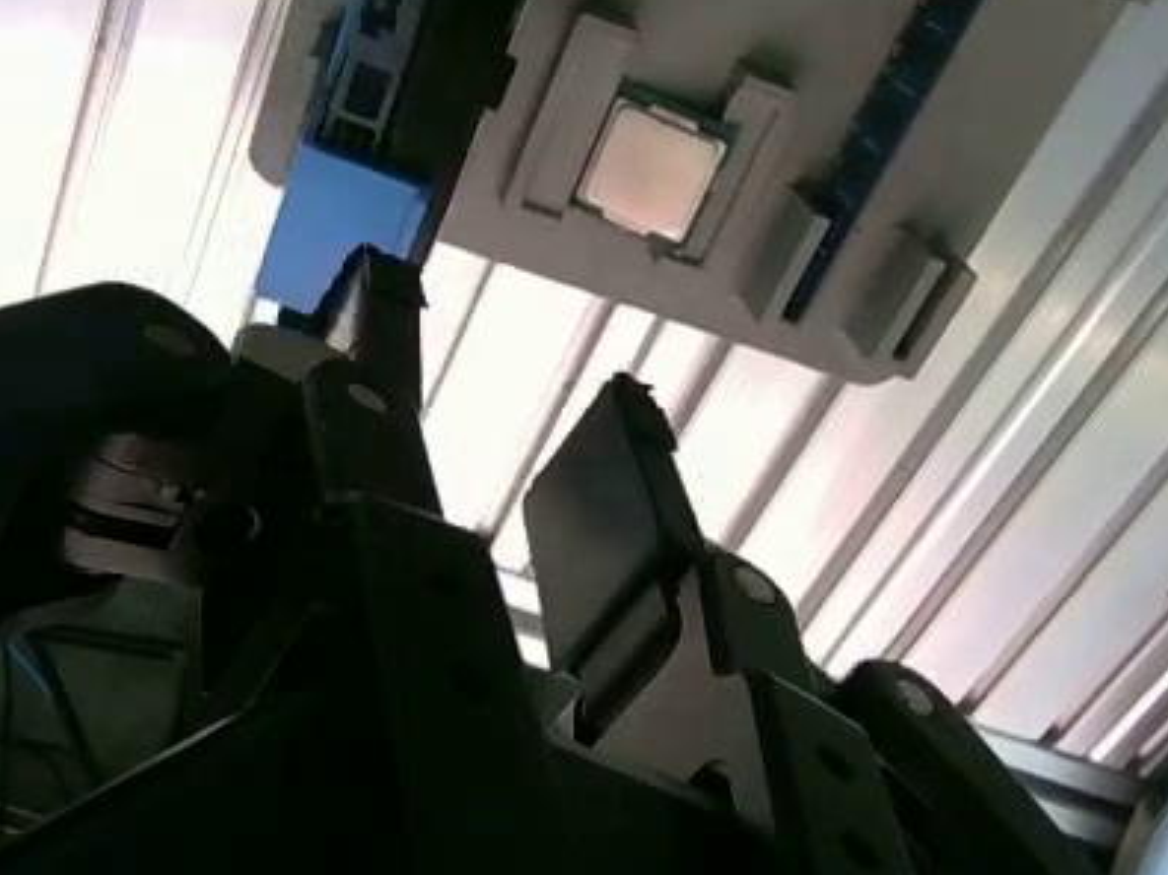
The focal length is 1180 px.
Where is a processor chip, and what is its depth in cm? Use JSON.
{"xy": [652, 169], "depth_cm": 32.2}
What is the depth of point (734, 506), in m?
0.398
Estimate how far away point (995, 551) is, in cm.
40.5
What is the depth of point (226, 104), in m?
0.332
